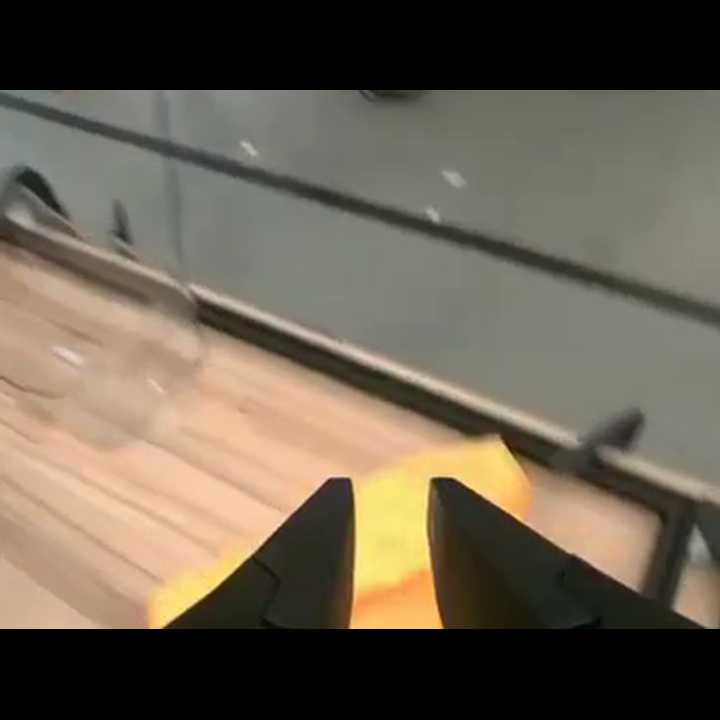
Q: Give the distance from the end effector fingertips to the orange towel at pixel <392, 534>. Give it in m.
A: 0.37 metres from the fingertips.
